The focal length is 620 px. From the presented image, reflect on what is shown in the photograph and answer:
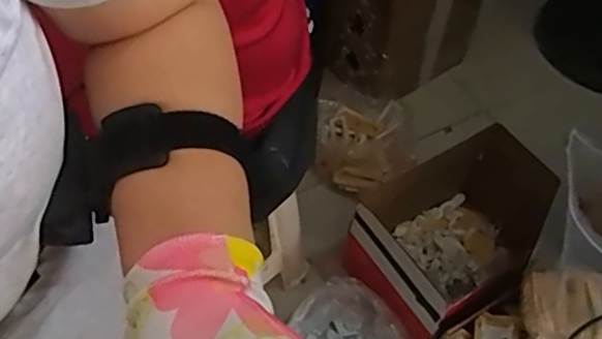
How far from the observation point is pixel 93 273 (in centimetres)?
39.3

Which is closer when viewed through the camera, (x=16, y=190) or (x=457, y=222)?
(x=16, y=190)

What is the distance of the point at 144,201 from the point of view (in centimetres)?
29.3

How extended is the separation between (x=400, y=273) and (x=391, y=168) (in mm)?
365

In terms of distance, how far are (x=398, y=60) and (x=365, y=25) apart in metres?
0.134

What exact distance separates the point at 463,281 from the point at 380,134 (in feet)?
1.270

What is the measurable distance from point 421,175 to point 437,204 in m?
0.073

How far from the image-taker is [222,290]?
0.264 meters

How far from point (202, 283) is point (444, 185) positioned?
117.5cm

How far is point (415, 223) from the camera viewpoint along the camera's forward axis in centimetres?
133.6

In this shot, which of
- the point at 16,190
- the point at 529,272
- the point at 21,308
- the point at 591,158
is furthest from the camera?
the point at 529,272

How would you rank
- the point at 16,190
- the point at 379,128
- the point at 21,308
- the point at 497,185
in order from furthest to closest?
the point at 379,128
the point at 497,185
the point at 21,308
the point at 16,190

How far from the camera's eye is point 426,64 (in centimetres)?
148.8

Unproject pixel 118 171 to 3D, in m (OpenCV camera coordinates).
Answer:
(-0.090, 0.001, 0.307)

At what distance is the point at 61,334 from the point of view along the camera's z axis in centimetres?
36.8

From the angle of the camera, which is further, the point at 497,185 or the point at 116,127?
the point at 497,185

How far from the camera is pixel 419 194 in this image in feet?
4.522

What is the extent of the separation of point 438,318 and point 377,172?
1.452ft

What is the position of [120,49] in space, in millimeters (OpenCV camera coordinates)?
(-93, -62, 320)

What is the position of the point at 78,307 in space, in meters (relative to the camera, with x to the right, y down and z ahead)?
(-0.136, 0.085, 0.380)

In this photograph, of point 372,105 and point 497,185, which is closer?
point 497,185

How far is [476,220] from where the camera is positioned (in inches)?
54.10

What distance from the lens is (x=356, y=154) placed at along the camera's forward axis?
142.3cm
